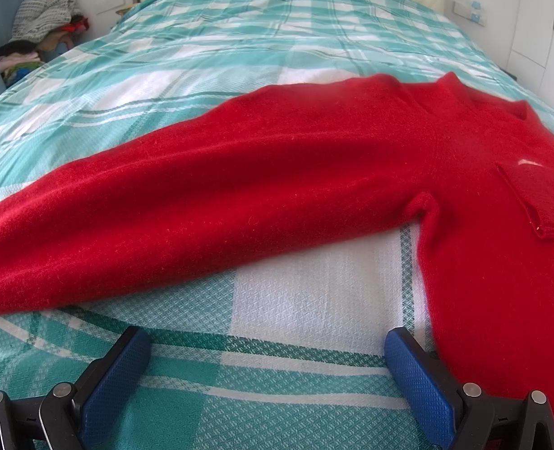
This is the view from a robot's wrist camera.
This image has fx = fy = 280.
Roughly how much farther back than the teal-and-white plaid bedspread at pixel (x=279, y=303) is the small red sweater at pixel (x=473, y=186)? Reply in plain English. By about 4 cm.
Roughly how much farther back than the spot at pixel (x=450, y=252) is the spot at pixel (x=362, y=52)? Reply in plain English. By about 24 cm.
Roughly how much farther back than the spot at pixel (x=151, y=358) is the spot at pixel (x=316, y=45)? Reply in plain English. By about 28 cm.
